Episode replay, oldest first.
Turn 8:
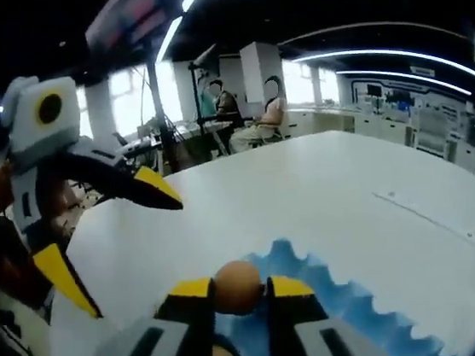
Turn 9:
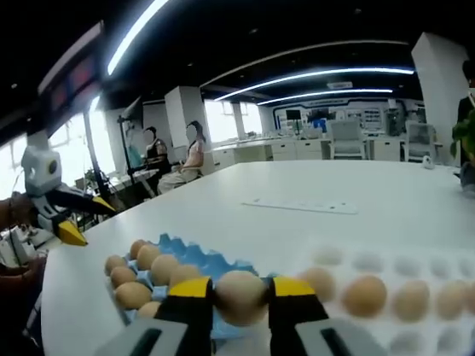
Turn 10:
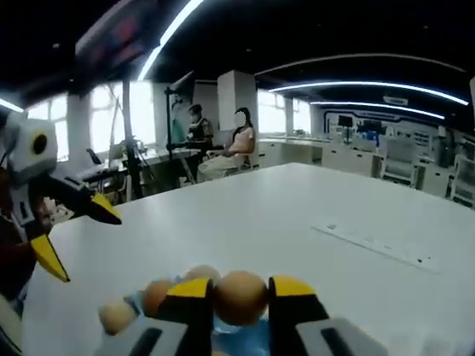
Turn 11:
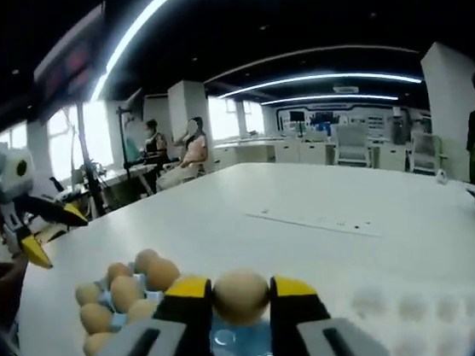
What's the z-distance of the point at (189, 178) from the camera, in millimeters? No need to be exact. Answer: 2152
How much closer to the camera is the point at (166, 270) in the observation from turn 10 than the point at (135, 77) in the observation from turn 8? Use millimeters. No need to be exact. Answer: 2921
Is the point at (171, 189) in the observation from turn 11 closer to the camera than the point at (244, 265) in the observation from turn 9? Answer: no
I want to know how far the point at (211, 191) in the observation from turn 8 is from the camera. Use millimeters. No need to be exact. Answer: 373
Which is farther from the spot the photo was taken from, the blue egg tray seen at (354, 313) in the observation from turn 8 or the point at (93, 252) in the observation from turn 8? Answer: point at (93, 252) in the observation from turn 8
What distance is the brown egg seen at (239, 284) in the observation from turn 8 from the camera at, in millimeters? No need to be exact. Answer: 109
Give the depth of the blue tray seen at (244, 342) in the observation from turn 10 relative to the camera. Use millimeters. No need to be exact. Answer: 103
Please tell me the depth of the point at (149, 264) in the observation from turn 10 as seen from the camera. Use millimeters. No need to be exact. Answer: 233
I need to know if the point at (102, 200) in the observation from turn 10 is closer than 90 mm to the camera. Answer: no
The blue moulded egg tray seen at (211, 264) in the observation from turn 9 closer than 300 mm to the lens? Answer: yes
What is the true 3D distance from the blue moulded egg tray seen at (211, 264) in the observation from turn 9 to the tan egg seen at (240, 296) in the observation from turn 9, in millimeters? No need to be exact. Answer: 136
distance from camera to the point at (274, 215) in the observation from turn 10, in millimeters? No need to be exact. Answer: 387
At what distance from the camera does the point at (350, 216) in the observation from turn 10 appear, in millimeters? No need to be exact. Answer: 350
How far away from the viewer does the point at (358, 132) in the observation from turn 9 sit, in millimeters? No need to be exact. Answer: 1886
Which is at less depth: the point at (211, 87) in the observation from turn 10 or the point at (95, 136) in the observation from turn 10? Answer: point at (95, 136) in the observation from turn 10
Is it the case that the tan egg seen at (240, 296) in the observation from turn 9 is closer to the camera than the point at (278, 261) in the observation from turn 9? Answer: yes
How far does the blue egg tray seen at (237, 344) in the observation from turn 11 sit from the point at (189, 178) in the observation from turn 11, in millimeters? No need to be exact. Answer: 2139
